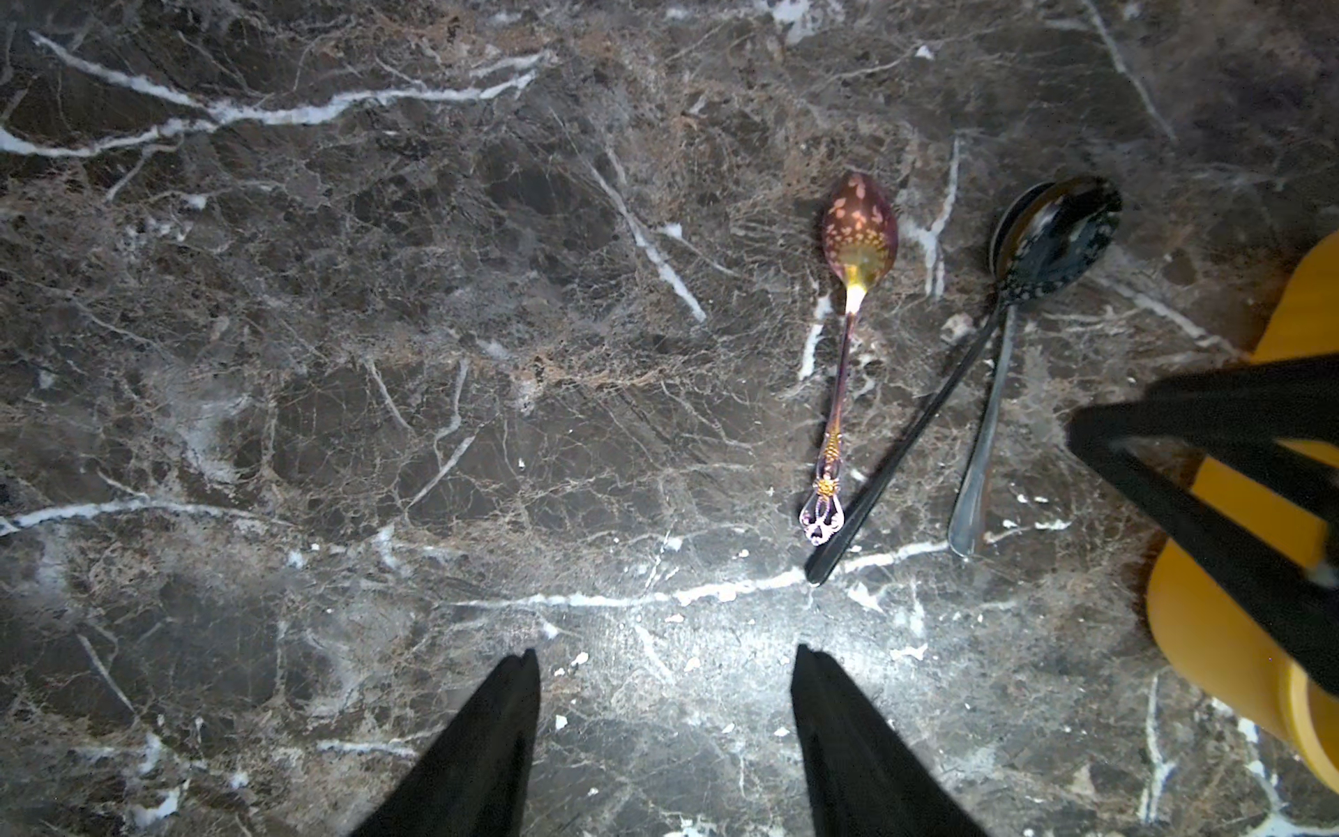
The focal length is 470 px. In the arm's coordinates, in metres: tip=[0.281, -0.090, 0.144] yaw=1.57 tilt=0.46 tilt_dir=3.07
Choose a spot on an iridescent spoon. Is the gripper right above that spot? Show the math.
Iridescent spoon: pixel (844, 354)
Spot straight below the gripper: (648, 516)
Error right in the image ≈ 0.092 m
Error up in the image ≈ 0.072 m
Image right, in the arm's axes = (cos(yaw), sin(yaw)) = (cos(1.57), sin(1.57)) = (0.001, 1.000)
Image up, in the arm's axes = (-sin(yaw), cos(yaw)) = (-1.000, 0.001)
Move = error right · image right + error up · image up = 0.092 · (0.001, 1.000) + 0.072 · (-1.000, 0.001) = (-0.072, 0.092) m
Goal = tip + move = (0.281, -0.090) + (-0.072, 0.092) = (0.209, 0.002) m
Length of the move = √((-0.072)² + 0.092²) = 0.117 m
Lined up (within 0.02 m)? 0.117 ≥ 0.02, so no
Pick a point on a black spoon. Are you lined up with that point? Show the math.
Black spoon: pixel (928, 413)
Spot straight below the gripper: (648, 516)
Error right in the image ≈ 0.134 m
Error up in the image ≈ 0.046 m
Image right, in the arm's axes = (cos(yaw), sin(yaw)) = (cos(1.57), sin(1.57)) = (0.001, 1.000)
Image up, in the arm's axes = (-sin(yaw), cos(yaw)) = (-1.000, 0.001)
Move = error right · image right + error up · image up = 0.134 · (0.001, 1.000) + 0.046 · (-1.000, 0.001) = (-0.046, 0.134) m
Goal = tip + move = (0.281, -0.090) + (-0.046, 0.134) = (0.235, 0.044) m
Length of the move = √((-0.046)² + 0.134²) = 0.142 m
Lined up (within 0.02 m)? 0.142 ≥ 0.02, so no
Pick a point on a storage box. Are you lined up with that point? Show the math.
Storage box: pixel (1204, 637)
Spot straight below the gripper: (648, 516)
Error right in the image ≈ 0.243 m
Error up in the image ≈ -0.045 m
Image right, in the arm's axes = (cos(yaw), sin(yaw)) = (cos(1.57), sin(1.57)) = (0.001, 1.000)
Image up, in the arm's axes = (-sin(yaw), cos(yaw)) = (-1.000, 0.001)
Move = error right · image right + error up · image up = 0.243 · (0.001, 1.000) + (-0.045) · (-1.000, 0.001) = (0.045, 0.243) m
Goal = tip + move = (0.281, -0.090) + (0.045, 0.243) = (0.326, 0.153) m
Length of the move = √(0.045² + 0.243²) = 0.247 m
Lined up (within 0.02 m)? 0.247 ≥ 0.02, so no
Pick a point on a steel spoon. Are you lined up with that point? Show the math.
Steel spoon: pixel (989, 427)
Spot straight below the gripper: (648, 516)
Error right in the image ≈ 0.165 m
Error up in the image ≈ 0.040 m
Image right, in the arm's axes = (cos(yaw), sin(yaw)) = (cos(1.57), sin(1.57)) = (0.001, 1.000)
Image up, in the arm's axes = (-sin(yaw), cos(yaw)) = (-1.000, 0.001)
Move = error right · image right + error up · image up = 0.165 · (0.001, 1.000) + 0.040 · (-1.000, 0.001) = (-0.040, 0.165) m
Goal = tip + move = (0.281, -0.090) + (-0.040, 0.165) = (0.241, 0.075) m
Length of the move = √((-0.040)² + 0.165²) = 0.170 m
Lined up (within 0.02 m)? 0.170 ≥ 0.02, so no
